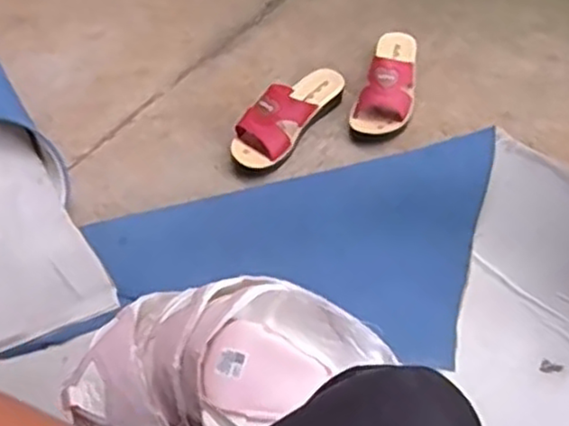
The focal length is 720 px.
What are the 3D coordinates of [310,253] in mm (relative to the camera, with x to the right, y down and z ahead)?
(35, 54, 954)

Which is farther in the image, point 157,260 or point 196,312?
point 157,260

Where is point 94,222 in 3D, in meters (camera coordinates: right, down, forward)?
(-0.261, 0.014, 0.988)

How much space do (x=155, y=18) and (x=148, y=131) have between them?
0.260 m

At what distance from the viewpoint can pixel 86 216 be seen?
1023 mm

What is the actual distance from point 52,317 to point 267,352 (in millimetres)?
383

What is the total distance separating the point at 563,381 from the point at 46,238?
0.690 metres

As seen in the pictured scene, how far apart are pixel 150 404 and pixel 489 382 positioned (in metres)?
0.448

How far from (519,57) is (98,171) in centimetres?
71.0

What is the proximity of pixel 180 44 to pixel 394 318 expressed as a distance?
23.78 inches

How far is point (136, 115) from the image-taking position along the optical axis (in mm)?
1139

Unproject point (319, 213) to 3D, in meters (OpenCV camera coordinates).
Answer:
(0.047, 0.000, 0.960)

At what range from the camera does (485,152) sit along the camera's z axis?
95.7 centimetres

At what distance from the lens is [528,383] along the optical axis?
852 millimetres

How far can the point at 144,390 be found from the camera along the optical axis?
58.7cm

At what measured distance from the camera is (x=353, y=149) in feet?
3.562

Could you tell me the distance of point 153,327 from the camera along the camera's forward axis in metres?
0.619

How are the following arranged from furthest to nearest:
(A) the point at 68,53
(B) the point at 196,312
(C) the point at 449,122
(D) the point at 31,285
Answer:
(A) the point at 68,53
(C) the point at 449,122
(D) the point at 31,285
(B) the point at 196,312

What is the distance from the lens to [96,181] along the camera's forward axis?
3.470ft

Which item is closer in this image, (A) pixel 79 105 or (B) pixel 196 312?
(B) pixel 196 312

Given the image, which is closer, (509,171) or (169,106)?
(509,171)

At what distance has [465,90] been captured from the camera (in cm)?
114.7

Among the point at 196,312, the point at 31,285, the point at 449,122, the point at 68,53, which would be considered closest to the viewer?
the point at 196,312
